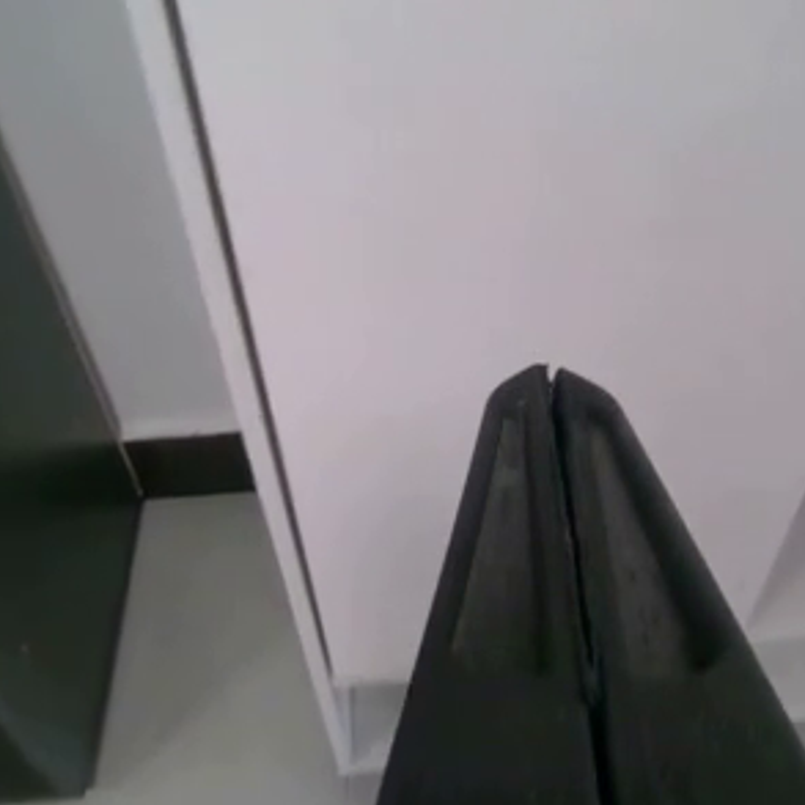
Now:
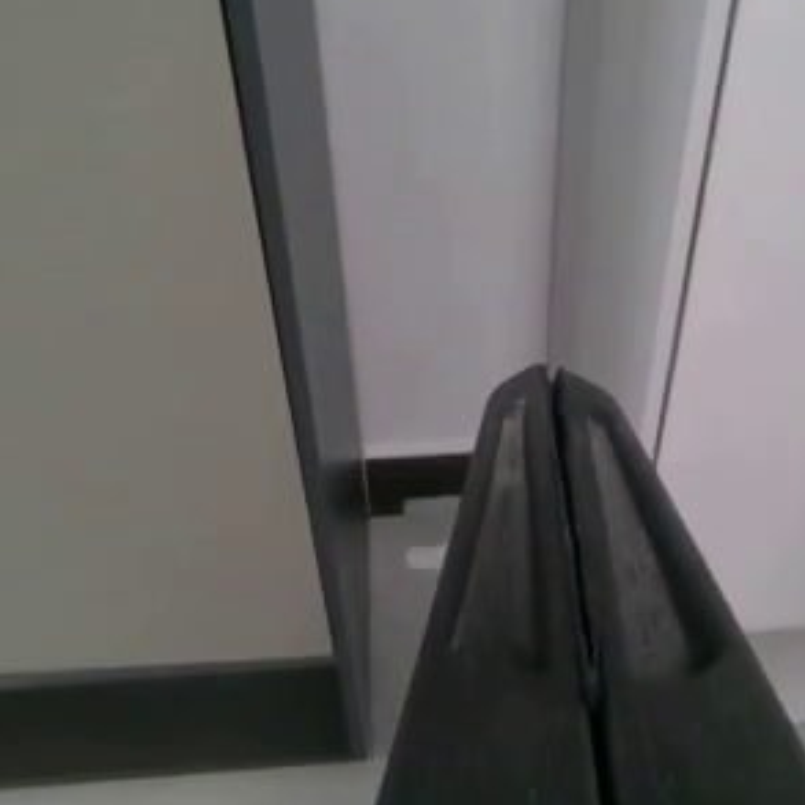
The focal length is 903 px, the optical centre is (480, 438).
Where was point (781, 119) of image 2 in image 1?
[303, 115]
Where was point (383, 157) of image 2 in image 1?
[48, 106]
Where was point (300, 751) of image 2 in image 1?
out of view
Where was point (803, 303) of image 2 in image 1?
[423, 341]
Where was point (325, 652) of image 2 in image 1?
out of view
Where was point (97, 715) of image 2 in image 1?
out of view
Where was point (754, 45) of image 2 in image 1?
[220, 14]
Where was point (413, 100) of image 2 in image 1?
[67, 34]
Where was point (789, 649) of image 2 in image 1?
hidden
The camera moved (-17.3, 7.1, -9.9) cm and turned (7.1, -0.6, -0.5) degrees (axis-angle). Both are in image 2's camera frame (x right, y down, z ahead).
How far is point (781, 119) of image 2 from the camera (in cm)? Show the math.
Match in image 1: (303, 115)
Lens distortion: small
Without the rotation = (303, 115) rotated by (-7.1, 0.6, 0.5) degrees = (321, 236)
Shift in x = 321 - 781 = -460 px
Pixels from centre = 321 - 480 = -159 px
Depth = (focal length * move right - pixels from centre * move ahead) / shift = (903 * (-17.3) - (-159) * (-9.9)) / (-460) = (-15621.9 - 1574.1) / (-460) = -17196 / (-460) = 37.4 cm
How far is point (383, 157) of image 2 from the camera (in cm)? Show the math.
Match in image 1: (48, 106)
Lens distortion: small
Without the rotation = (48, 106) rotated by (-7.1, 0.6, 0.5) degrees = (77, 226)
Shift in x = 77 - 383 = -306 px
Pixels from centre = 77 - 480 = -403 px
Depth = (focal length * move right - pixels from centre * move ahead) / shift = (903 * (-17.3) - (-403) * (-9.9)) / (-306) = (-15621.9 - 3989.7) / (-306) = -19611.6 / (-306) = 64.1 cm
